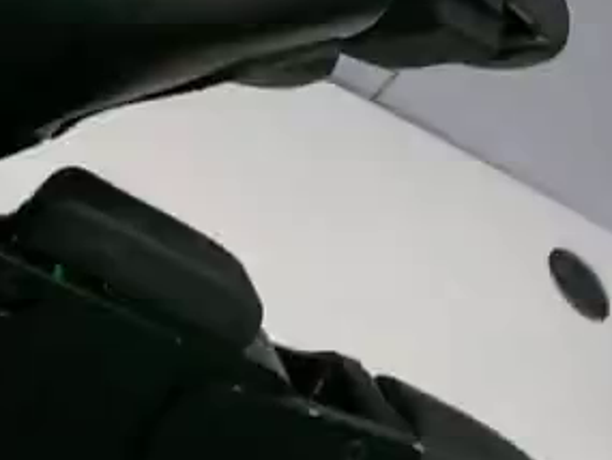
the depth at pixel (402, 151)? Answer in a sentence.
Along the camera's viewing axis, pixel (402, 151) is 49.0 centimeters out.
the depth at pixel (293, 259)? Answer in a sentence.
Along the camera's viewing axis, pixel (293, 259) is 39.3 centimeters out.
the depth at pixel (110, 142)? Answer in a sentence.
Along the camera's viewing axis, pixel (110, 142) is 37.1 centimeters out.
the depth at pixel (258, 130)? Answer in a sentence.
Along the camera's viewing axis, pixel (258, 130) is 43.0 centimeters out.
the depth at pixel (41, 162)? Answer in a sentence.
Along the camera's viewing axis, pixel (41, 162) is 34.7 centimeters out.
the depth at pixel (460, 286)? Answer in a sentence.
Along the camera's viewing axis, pixel (460, 286) is 44.9 centimeters out.
